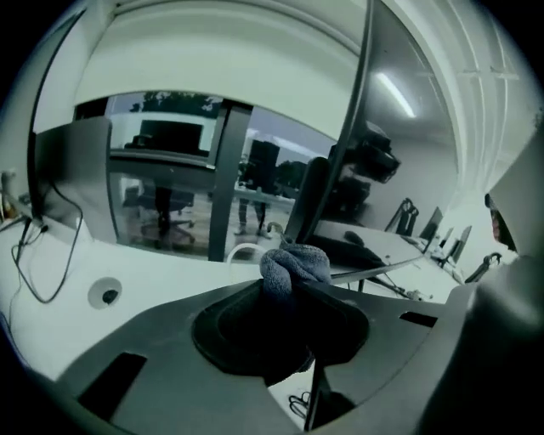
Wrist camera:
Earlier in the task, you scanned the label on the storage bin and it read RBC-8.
<question>Estimate how far from the lens the bunched grey cloth @ (293,264) is. Report lengths in inches.</question>
<answer>3.7 inches</answer>
<question>depth from camera for point (314,104)
Report lengths in inches.</question>
<answer>16.0 inches</answer>
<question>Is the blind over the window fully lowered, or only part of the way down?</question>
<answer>It is only part of the way down, leaving the lower part of the window uncovered.</answer>
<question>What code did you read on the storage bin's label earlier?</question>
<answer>The label on the storage bin read RBC-8.</answer>
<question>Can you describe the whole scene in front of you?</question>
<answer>I'm looking through a wide, fisheye view at a white desk in an office, with a bunched grey cloth at the gripper in the middle. Dark cables lie on the desk to the left, and a large monitor stands to the right with more desks and screens beyond it. Behind the desk are windows with a pale blind above them.</answer>
<question>Compute the norm of the vector from point (314,104) to the bunched grey cloth @ (293,264). Report lengths in inches.</question>
<answer>23.5 inches</answer>
<question>Pick the farther one: point (214,158) or point (300,262).</question>
<answer>point (214,158)</answer>
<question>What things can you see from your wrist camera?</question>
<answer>I can see a bunched grey cloth, a white desk, cables, monitors, windows, a blind and office chairs.</answer>
